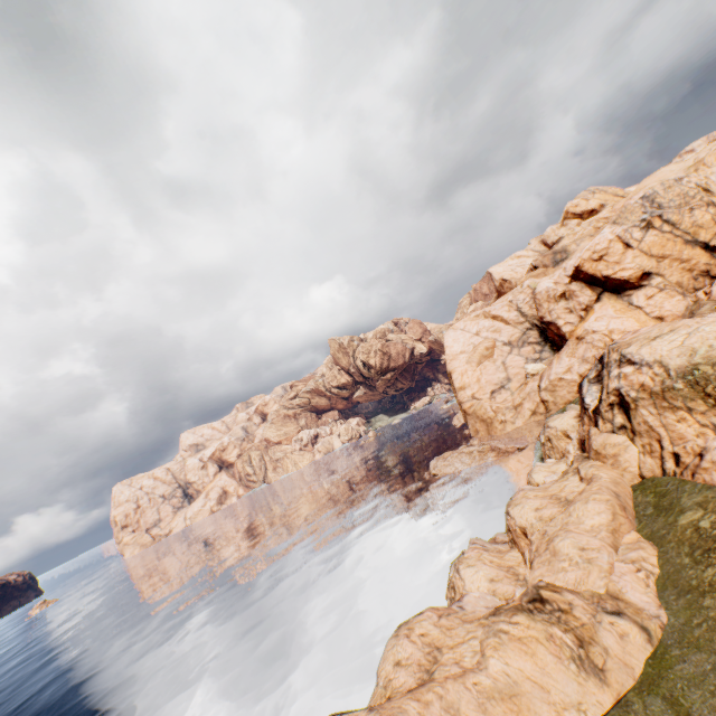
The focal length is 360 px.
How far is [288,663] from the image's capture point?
77.8 feet

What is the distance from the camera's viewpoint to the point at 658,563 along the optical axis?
1484 cm

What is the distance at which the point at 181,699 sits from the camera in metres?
25.5

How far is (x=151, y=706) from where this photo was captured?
26.5 metres

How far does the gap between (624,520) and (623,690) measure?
8083 millimetres

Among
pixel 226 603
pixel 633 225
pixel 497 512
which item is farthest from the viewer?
pixel 633 225

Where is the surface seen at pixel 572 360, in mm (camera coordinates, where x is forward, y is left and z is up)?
(49875, -29847, -390)

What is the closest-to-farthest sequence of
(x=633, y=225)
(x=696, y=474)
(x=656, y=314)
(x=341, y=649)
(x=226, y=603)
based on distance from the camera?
1. (x=696, y=474)
2. (x=341, y=649)
3. (x=226, y=603)
4. (x=656, y=314)
5. (x=633, y=225)

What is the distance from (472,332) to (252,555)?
5358 centimetres

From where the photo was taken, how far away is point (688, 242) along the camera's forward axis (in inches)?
1875

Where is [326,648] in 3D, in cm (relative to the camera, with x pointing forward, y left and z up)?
(2344, 209, -1901)

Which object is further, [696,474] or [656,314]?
[656,314]

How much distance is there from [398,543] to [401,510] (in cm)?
848

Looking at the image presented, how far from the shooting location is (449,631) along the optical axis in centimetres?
1456

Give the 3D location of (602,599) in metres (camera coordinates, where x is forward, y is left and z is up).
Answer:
(13.39, -9.14, -9.02)

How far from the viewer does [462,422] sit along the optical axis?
78.2 metres

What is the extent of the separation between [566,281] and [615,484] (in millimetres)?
46299

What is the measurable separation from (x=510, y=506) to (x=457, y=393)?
1653 inches

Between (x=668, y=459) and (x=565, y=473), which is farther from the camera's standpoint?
(x=565, y=473)

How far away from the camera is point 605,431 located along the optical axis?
76.0 ft

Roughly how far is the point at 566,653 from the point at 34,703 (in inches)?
2191

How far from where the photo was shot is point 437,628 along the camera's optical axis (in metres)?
14.8

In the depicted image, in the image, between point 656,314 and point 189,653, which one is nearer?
point 189,653
